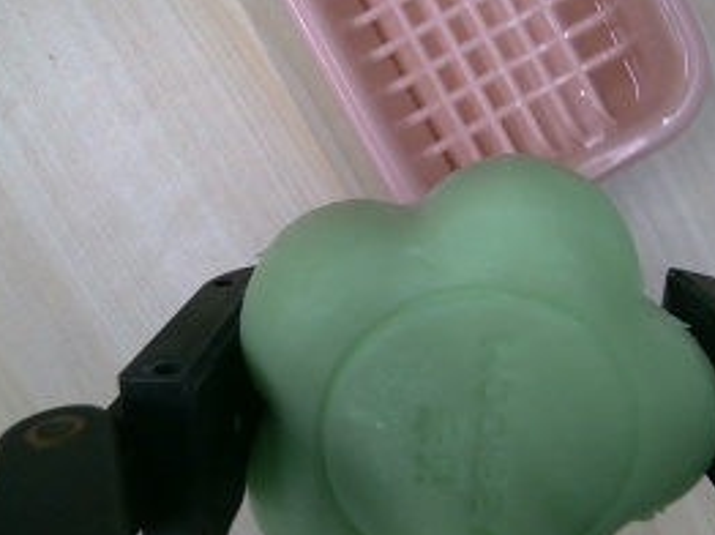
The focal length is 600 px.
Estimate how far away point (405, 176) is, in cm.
14.5
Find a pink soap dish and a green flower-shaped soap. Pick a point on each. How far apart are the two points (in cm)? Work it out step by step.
Pink soap dish: at (487, 47), depth ≈ 15.8 cm
Green flower-shaped soap: at (478, 378), depth ≈ 6.6 cm
Gap across the image ≈ 7.1 cm
Depth gap = 15.8 − 6.6 = 9.2 cm
Total distance = √(gap across the image² + depth gap²) = √(7.1² + 9.2²) = 11.6 cm
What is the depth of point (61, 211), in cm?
17.9
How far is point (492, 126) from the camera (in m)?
0.160
